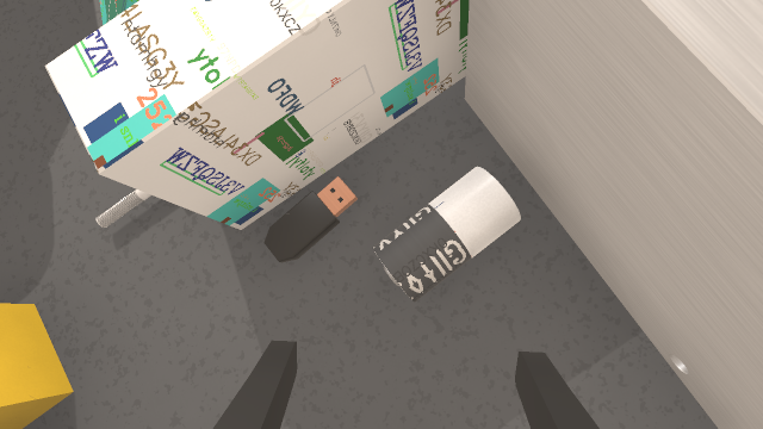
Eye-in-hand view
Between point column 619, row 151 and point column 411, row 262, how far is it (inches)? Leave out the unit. 3.0
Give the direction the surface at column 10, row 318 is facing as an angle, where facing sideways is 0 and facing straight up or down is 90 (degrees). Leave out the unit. 0
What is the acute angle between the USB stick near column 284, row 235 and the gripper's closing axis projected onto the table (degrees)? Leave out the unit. 43
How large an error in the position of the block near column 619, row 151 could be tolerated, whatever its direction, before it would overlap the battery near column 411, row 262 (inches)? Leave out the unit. 0.6
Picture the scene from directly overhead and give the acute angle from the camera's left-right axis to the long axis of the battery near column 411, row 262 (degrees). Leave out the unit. 37
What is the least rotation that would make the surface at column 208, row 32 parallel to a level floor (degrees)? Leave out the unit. 0
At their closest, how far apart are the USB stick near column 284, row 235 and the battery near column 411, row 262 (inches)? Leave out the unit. 0.8
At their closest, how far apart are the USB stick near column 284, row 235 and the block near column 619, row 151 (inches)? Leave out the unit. 2.4
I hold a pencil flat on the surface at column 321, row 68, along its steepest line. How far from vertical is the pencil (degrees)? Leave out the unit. 0
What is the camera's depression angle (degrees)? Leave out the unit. 75
